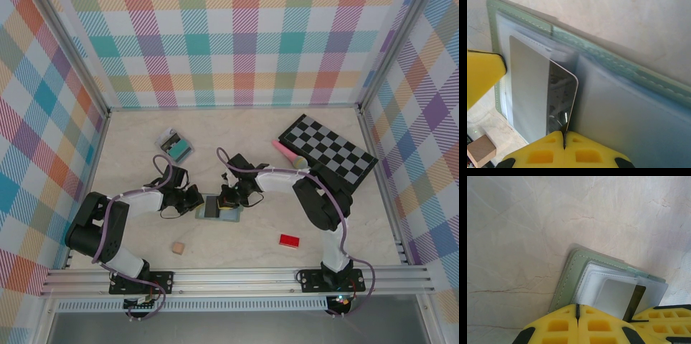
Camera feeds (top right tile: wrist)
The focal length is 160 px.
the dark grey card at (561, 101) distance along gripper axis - 0.9 cm.
